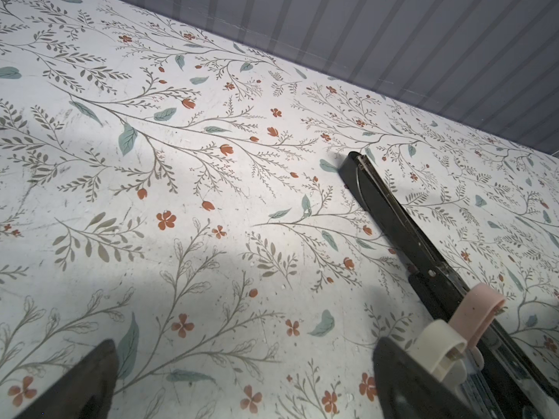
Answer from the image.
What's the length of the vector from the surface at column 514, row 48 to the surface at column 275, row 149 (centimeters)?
About 50.8 centimeters.
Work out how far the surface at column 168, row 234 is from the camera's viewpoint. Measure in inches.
About 7.9 inches.
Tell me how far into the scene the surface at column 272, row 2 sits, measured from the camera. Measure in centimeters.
About 41.8 centimeters.
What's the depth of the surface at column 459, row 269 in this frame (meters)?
About 0.326 meters.
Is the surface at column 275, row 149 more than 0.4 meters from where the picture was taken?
No.
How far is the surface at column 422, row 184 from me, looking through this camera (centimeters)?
About 39.4 centimeters.
